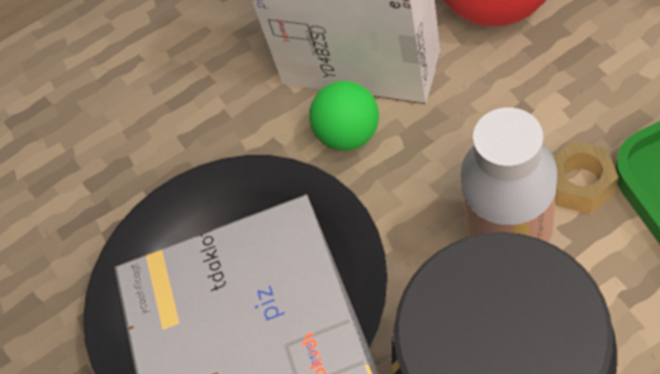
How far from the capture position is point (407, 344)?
0.982ft

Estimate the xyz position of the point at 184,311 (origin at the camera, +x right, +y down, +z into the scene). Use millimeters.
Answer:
(-39, 33, 240)

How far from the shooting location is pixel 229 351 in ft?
0.760

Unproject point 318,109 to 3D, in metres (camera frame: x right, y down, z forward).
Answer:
(-0.006, -0.042, 0.482)

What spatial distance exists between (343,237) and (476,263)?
16.2 cm

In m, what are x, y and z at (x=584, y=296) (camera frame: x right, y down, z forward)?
(0.087, 0.037, 0.296)

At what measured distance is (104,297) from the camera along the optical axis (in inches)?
18.41

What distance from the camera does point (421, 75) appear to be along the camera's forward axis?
1.605 feet

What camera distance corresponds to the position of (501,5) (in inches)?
19.36

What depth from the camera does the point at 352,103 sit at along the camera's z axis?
47.7cm

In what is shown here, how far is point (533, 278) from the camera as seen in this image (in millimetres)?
303

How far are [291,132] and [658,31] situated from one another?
227mm

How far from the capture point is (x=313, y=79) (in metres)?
0.525

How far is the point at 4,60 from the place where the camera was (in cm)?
59.2
